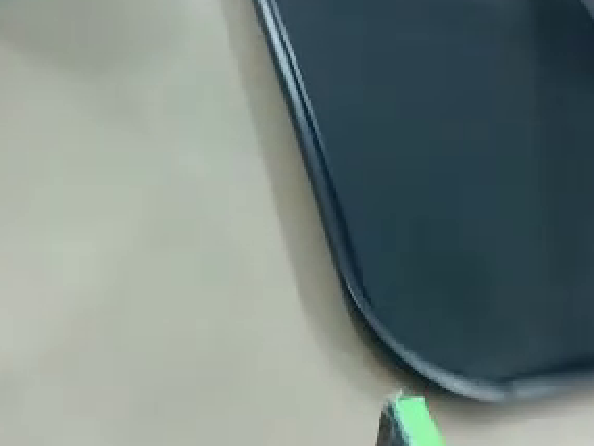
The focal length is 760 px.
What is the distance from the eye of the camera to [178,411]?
0.257 m

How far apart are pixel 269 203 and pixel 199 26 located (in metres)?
0.107

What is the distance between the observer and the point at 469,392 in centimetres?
28.4

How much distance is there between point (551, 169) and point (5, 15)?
28.4 centimetres

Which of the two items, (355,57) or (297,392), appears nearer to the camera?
(297,392)

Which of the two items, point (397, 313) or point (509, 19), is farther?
point (509, 19)

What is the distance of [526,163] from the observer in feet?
1.226

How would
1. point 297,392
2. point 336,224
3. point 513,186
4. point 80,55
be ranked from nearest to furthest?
point 297,392 → point 336,224 → point 80,55 → point 513,186

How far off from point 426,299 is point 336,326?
41 millimetres

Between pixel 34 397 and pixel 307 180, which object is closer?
pixel 34 397

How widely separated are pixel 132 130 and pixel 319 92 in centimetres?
9.4

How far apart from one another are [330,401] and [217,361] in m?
0.045

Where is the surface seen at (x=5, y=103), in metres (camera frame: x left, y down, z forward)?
(0.124, -0.052, 0.303)

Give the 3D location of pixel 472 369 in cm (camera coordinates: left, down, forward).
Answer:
(-7.2, 5.9, 29.7)

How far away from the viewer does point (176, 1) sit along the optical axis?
1.207 feet

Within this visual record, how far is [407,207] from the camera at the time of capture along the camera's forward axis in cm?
33.3

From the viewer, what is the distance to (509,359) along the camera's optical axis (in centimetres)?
30.5

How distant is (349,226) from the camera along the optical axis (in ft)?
1.040

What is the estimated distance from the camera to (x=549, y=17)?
460mm

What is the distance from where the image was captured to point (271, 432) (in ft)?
0.863

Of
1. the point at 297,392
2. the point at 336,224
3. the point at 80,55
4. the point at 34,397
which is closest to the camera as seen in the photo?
the point at 34,397

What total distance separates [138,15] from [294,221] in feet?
0.434

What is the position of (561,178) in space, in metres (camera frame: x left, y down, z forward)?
(-0.139, -0.022, 0.376)
